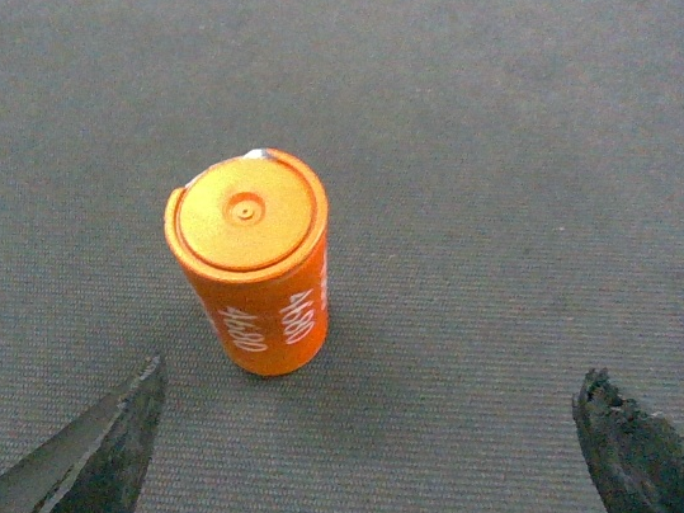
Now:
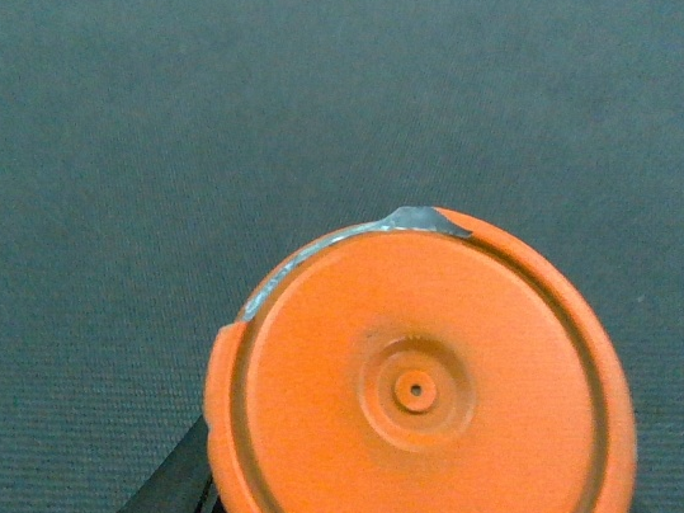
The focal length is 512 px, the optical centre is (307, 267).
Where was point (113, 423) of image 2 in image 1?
[144, 307]
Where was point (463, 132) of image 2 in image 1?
[432, 100]
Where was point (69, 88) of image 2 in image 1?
[105, 58]
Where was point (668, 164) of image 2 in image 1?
[598, 128]
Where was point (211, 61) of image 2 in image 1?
[225, 38]
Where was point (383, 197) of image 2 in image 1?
[362, 148]
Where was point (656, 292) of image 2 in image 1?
[574, 224]
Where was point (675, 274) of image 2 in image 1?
[591, 212]
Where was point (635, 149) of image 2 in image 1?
[573, 116]
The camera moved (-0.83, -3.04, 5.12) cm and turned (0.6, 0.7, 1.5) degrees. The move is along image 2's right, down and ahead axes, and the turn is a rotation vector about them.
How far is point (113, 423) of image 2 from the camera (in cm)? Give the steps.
In image 1: (144, 307)
Lens distortion: small
With the camera's turn undone = (144, 307) rotated by (-0.6, -0.7, -1.5) degrees = (138, 317)
Parallax in y = 317 - 423 = -106 px
Pixels from centre = 317 - 267 = 50 px
Depth = (focal length · move down - pixels from centre · move ahead) / parallax = (512 · (-3.04) - 50 · 5.12) / (-106) = (-1556.48 - 256) / (-106) = -1812.48 / (-106) = 17.1 cm
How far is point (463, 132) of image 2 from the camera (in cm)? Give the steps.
In image 1: (432, 100)
Lens distortion: small
With the camera's turn undone = (432, 100) rotated by (-0.6, -0.7, -1.5) degrees = (421, 103)
Parallax in x = 421 - 463 = -42 px
Pixels from centre = 421 - 307 = 114 px
Depth = (focal length · move right - pixels from centre · move ahead) / parallax = (512 · (-0.83) - 114 · 5.12) / (-42) = (-424.96 - 583.68) / (-42) = -1008.64 / (-42) = 24.0 cm
